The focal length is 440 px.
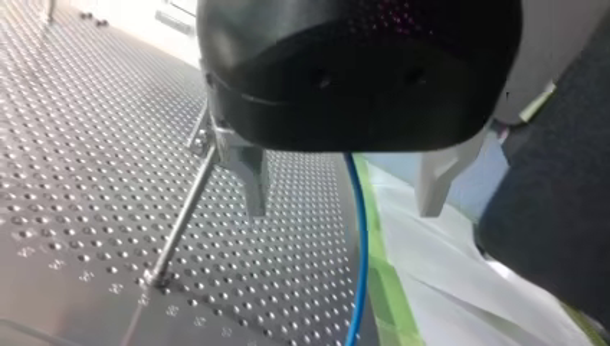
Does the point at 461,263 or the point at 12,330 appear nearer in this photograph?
the point at 12,330

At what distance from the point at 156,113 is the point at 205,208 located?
21.6 cm

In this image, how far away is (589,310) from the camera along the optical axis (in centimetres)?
75.2

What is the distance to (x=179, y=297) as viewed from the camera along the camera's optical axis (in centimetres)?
31.3

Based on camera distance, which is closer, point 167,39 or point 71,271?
point 71,271

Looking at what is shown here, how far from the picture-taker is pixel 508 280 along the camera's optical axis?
2.579ft

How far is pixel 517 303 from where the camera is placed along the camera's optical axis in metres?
0.671

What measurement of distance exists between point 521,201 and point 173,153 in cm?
63.7

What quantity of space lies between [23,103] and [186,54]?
0.543 meters

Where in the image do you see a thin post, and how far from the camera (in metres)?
(179, 222), 0.300 metres

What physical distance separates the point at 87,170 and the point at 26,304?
0.562 feet

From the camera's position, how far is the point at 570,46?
119.1 centimetres

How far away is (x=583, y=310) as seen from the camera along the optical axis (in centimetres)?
75.6

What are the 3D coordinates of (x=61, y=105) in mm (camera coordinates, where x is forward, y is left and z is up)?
(473, 268, 87)

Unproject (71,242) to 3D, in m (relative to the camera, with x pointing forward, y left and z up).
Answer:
(0.309, 0.168, -0.040)

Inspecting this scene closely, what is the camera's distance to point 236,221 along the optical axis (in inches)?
17.45

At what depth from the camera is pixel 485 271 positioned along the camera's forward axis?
0.757 m
